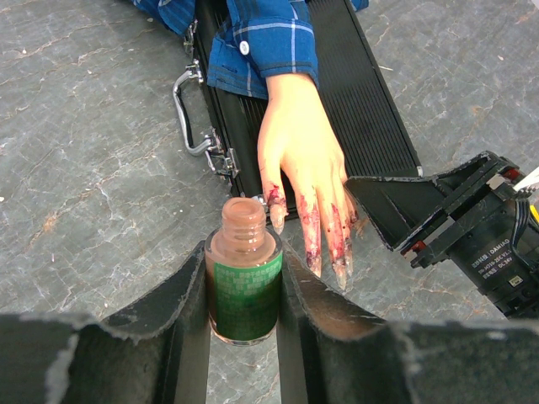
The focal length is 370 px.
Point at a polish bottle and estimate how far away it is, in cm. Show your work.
Location: (242, 247)
Endpoints: (206, 271), (280, 271)
Size in the image = 280 - 206 = 74 px
Physical size ≈ 2.3 cm
Depth = focal length × physical size / size in the image = 370 × 2.3 / 74 = 11.5 cm
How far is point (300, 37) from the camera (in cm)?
33.6
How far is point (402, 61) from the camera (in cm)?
53.0
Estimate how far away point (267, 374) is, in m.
0.362
